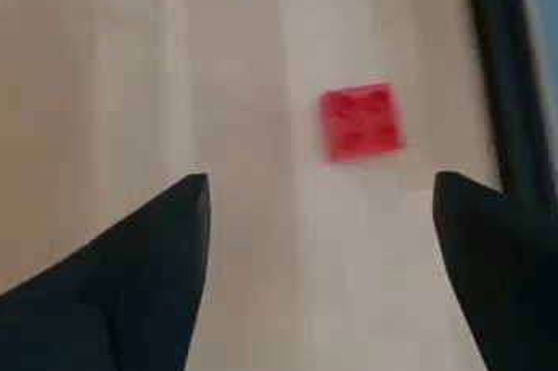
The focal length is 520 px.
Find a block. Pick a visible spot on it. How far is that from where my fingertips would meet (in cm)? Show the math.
Where the fingertips would meet: pixel (332, 203), depth ≈ 10.9 cm
Block: pixel (359, 126), depth ≈ 24.3 cm
Ahead = object depth − fingertip depth = 24.3 − 10.9 = 13.4 cm
Right of the fingertips ≈ 2.6 cm
Down from the fingertips ≈ -1.3 cm
Total distance = √(ahead² + right² + down²) = √(13.4² + 2.6² + (-1.3)²) = 13.7 cm
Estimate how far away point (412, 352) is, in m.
0.243
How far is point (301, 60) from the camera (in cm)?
26.7
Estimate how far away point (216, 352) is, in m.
0.235
